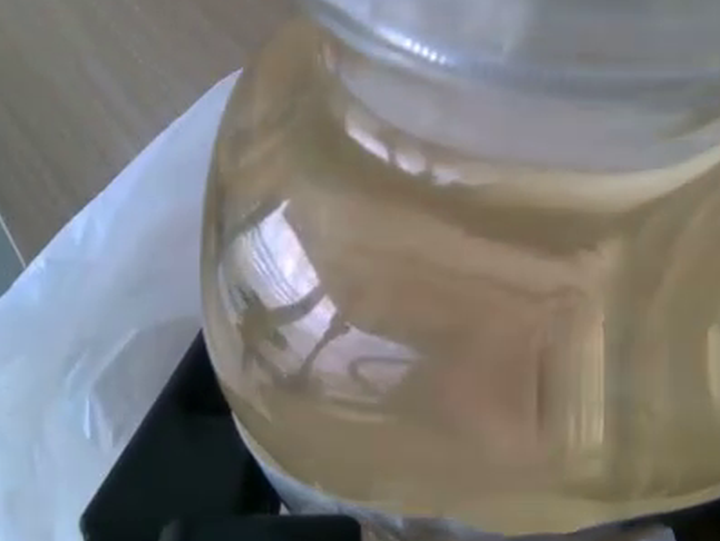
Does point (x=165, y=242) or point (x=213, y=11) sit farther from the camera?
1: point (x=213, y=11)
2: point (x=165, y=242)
1
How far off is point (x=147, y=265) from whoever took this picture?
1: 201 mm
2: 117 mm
1
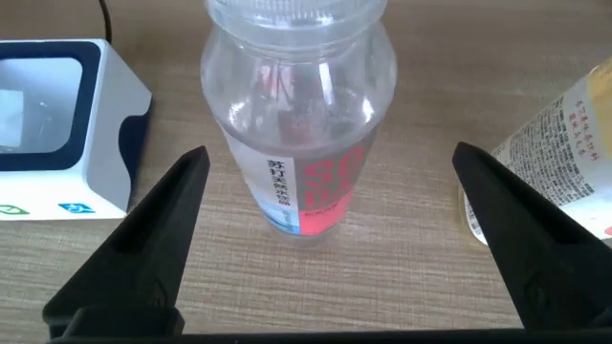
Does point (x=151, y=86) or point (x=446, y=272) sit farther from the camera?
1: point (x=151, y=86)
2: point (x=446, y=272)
1
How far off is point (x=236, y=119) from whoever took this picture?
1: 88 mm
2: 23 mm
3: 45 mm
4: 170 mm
1
